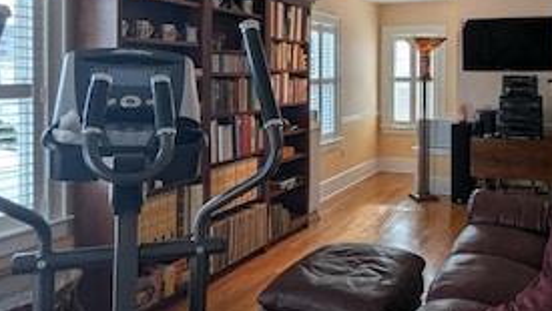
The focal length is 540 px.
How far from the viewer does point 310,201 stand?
16.7 ft

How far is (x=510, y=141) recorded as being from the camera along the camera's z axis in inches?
201

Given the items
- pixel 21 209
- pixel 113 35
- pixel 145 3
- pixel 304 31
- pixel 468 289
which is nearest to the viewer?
pixel 21 209

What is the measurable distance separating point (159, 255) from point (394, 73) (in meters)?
6.10

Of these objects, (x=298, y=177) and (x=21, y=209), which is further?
(x=298, y=177)

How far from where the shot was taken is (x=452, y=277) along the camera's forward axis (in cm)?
250

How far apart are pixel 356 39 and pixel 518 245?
160 inches

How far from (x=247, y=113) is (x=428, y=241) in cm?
187

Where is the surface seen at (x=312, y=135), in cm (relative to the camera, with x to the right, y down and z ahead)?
(36, -21, 499)

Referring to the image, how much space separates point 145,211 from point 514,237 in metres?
2.10

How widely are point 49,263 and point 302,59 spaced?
357cm

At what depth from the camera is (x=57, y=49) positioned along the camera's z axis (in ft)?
9.80

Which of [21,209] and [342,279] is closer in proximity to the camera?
[21,209]

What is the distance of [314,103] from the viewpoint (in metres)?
5.66

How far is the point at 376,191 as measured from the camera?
20.7 feet

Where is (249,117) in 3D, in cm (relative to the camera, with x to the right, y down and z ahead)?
(-17, -31, 417)

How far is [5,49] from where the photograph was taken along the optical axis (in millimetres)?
2755

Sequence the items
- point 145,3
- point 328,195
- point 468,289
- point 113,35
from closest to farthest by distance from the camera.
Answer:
point 468,289, point 113,35, point 145,3, point 328,195

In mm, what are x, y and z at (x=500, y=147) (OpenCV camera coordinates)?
(2269, -83, 5158)

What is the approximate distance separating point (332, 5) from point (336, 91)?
989mm

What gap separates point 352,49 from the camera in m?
6.37

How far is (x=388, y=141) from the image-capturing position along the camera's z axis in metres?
7.28
